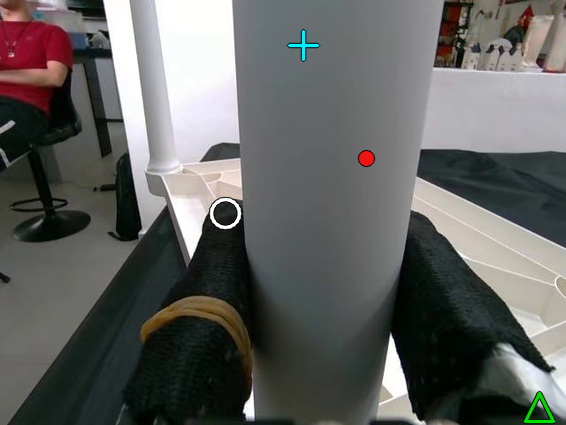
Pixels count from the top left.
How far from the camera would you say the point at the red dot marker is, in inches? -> 2.3 in.
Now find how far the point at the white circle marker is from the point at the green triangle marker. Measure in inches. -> 2.7 in.
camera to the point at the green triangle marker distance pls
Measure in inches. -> 2.1 in.
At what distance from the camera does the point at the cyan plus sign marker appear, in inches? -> 2.1 in.
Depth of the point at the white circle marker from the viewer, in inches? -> 3.4 in.
